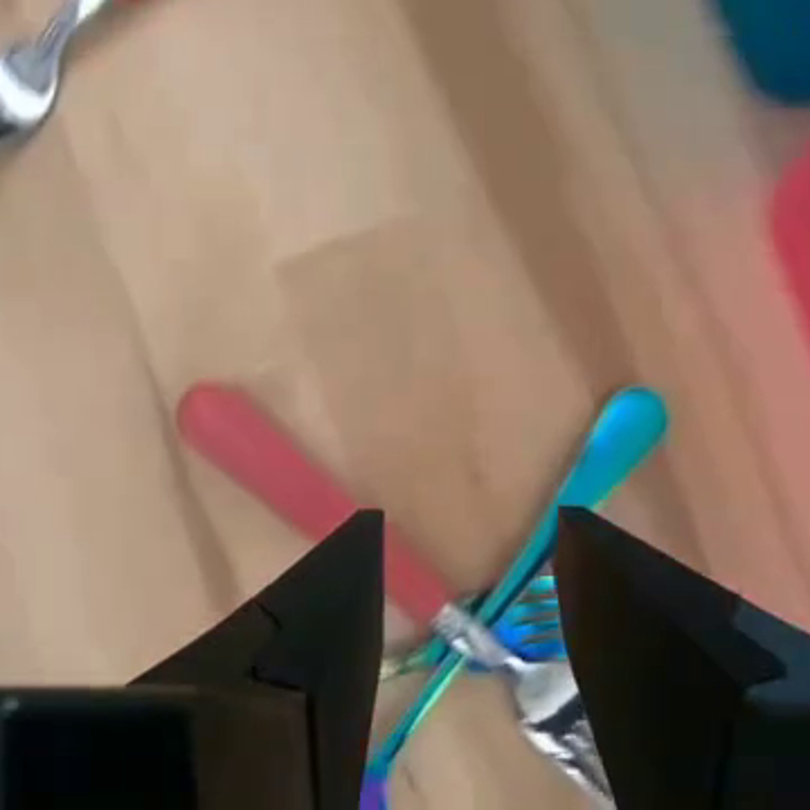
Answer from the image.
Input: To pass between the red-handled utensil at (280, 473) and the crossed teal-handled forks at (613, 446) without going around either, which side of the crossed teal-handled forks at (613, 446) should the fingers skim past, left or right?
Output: left
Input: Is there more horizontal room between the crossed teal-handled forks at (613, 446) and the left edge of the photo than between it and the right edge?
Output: yes
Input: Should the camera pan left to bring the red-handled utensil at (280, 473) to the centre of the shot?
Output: yes
